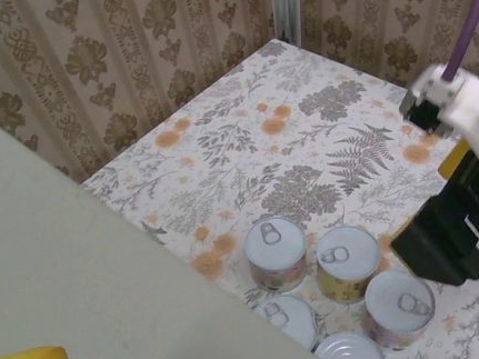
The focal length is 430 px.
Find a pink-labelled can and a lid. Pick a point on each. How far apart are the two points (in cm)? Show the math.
Pink-labelled can: at (399, 300), depth ≈ 46.8 cm
Lid: at (352, 355), depth ≈ 43.5 cm
Gap in the image plane ≈ 7.4 cm
Depth gap = 46.8 - 43.5 = 3.3 cm
Straight-line distance = √(gap in the image plane² + depth gap²) = √(7.4² + 3.3²) = 8.1 cm
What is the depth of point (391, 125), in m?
0.72
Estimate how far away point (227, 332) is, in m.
0.16
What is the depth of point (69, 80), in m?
0.61
